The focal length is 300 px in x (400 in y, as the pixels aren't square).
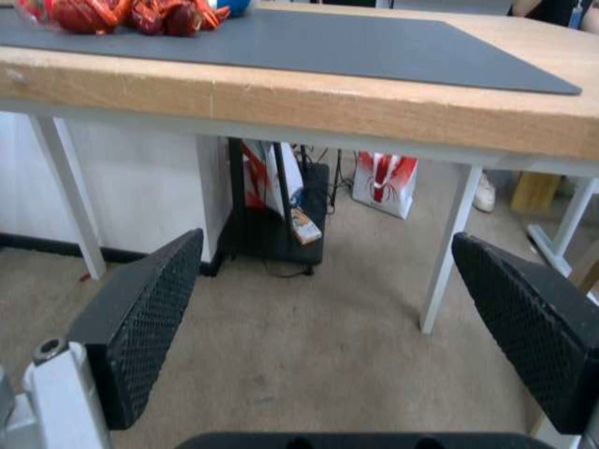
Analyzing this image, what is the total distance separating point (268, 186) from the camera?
1207 mm

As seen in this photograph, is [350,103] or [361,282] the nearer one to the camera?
[350,103]

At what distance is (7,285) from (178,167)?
738 millimetres

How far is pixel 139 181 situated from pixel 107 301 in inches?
43.44

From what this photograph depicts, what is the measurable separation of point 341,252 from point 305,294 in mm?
261

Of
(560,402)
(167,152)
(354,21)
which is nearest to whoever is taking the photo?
(560,402)

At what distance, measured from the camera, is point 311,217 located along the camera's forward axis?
4.392 feet

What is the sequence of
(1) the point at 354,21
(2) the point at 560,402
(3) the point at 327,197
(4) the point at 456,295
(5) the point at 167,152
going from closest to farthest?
(2) the point at 560,402
(1) the point at 354,21
(5) the point at 167,152
(4) the point at 456,295
(3) the point at 327,197

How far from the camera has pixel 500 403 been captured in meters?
0.874

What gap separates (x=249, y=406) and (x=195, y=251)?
83.0 cm

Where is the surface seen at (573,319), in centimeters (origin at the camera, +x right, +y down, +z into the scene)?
(6.7, 1.7, 7.4)

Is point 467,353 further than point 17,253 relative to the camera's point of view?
No

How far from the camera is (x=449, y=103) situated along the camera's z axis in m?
0.186

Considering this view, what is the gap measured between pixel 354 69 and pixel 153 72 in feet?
0.489

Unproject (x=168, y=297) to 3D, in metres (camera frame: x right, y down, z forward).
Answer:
(-0.039, 0.016, 0.089)

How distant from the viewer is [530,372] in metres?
0.085

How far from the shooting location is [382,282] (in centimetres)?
121.5

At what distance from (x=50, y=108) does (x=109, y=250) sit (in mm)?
1104

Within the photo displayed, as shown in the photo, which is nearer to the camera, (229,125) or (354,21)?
(229,125)

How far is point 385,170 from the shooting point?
146.5 centimetres

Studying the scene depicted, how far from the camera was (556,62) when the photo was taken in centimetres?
28.4

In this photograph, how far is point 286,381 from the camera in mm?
898

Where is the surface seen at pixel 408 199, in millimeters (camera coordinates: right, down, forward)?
(544, -102, 1546)
